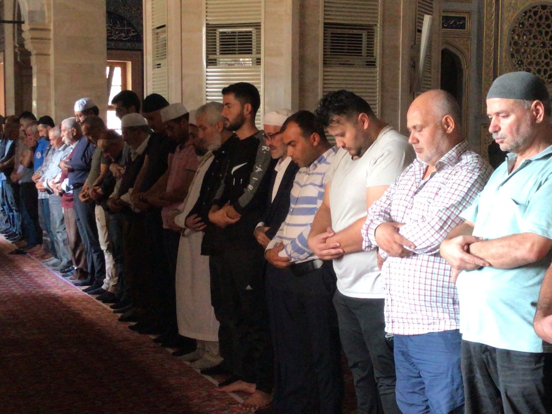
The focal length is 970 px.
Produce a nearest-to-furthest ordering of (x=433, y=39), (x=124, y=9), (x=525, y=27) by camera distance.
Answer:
1. (x=433, y=39)
2. (x=525, y=27)
3. (x=124, y=9)

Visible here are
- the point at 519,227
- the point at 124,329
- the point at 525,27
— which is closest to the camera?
the point at 519,227

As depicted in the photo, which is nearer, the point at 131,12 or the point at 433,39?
the point at 433,39

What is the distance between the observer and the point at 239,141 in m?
5.12

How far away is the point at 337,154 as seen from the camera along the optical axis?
4036 mm

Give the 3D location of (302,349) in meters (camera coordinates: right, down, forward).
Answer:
(0.12, 0.63, 4.29)

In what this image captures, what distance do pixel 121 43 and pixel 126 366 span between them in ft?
38.6

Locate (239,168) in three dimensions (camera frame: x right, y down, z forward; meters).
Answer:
(-0.19, -0.20, 5.02)

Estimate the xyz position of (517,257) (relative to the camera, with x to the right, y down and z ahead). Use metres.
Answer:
(0.66, 0.14, 2.66)

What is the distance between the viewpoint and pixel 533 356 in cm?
265

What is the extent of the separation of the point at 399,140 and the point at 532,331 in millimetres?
1099

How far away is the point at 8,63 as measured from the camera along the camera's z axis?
18932 millimetres

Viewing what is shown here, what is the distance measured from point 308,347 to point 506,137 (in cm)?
181

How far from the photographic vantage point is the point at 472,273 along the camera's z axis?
2801mm

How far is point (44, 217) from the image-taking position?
33.0 feet

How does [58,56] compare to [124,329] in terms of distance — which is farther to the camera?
[58,56]

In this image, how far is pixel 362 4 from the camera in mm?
7531

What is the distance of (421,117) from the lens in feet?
10.2

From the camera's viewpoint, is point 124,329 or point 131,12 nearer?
point 124,329

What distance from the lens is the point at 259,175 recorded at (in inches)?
191

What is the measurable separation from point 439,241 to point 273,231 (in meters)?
1.65

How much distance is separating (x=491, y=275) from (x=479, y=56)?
833cm

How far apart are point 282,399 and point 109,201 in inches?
120
